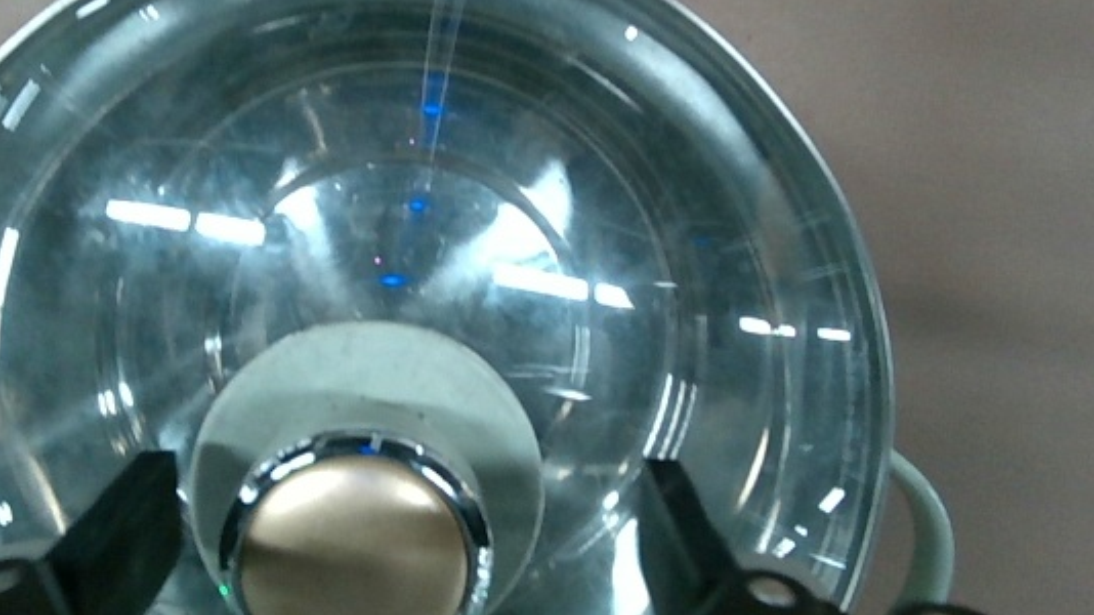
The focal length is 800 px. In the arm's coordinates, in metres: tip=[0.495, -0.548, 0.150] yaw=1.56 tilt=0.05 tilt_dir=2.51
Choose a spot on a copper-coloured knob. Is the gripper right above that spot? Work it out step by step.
Copper-coloured knob: pixel (357, 572)
Spot straight below the gripper: (411, 501)
Gap right in the picture ≈ -0.008 m
Gap up in the picture ≈ 0.002 m
Picture right, in the arm's axes = (cos(yaw), sin(yaw)) = (cos(1.56), sin(1.56)) = (0.011, 1.000)
Picture up, in the arm's axes = (-sin(yaw), cos(yaw)) = (-1.000, 0.011)
Move = gap right · picture right + gap up · picture up = -0.008 · (0.011, 1.000) + 0.002 · (-1.000, 0.011) = (-0.002, -0.008) m
Target = tip + move = (0.495, -0.548) + (-0.002, -0.008) = (0.493, -0.556) m
Length of the move = √((-0.002)² + (-0.008)²) = 0.008 m
Lined up (within 0.02 m)? 0.008 < 0.02, so yes
